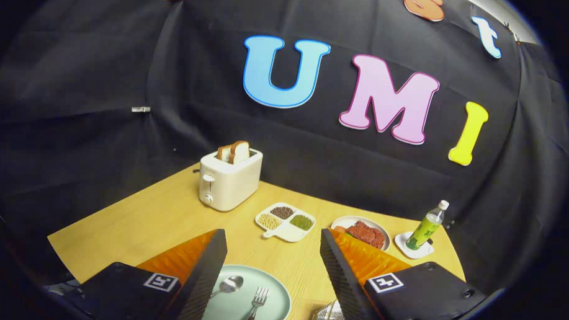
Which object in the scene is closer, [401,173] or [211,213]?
[211,213]

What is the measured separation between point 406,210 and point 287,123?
66.6 cm

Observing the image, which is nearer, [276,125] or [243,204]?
[243,204]

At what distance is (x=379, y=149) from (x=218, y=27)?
0.861 m

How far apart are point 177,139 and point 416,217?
3.977ft

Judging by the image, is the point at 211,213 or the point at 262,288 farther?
the point at 211,213

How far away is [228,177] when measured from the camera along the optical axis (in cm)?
53.2

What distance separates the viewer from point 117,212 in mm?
421

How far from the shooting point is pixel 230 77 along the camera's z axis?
0.722m

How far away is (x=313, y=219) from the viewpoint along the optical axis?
61.0 centimetres

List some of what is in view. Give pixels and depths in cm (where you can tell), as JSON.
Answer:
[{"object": "silver spoon", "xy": [227, 286], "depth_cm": 31.7}, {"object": "green bottle", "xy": [427, 225], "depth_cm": 44.4}, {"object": "white toaster", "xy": [229, 180], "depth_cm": 53.9}, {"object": "light wooden table", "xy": [137, 231], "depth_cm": 39.2}, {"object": "round pale green plate", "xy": [273, 312]}]

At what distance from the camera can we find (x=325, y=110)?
692 mm

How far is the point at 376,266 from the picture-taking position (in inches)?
3.48

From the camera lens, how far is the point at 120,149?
0.723 meters

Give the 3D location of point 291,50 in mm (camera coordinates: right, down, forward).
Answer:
(30, -450, 632)

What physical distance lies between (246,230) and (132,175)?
73.5 cm

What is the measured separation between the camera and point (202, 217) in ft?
1.732

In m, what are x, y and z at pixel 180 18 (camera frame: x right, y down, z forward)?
(-0.497, -0.778, 0.641)
